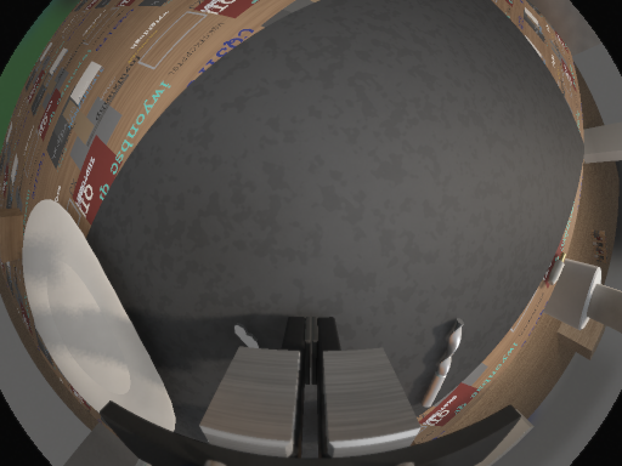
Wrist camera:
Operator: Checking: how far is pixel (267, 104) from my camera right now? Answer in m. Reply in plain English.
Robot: Its depth is about 0.085 m.
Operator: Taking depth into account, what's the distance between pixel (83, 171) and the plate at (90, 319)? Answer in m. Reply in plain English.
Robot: About 0.106 m, straight-line.
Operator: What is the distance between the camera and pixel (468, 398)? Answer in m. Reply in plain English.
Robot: Roughly 0.112 m from the viewpoint.
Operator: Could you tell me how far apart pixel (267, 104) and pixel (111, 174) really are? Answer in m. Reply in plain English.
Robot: Estimated: 0.101 m.
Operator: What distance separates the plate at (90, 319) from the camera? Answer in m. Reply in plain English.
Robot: About 0.090 m.
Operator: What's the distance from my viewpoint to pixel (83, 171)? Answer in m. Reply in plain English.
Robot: Roughly 0.084 m.
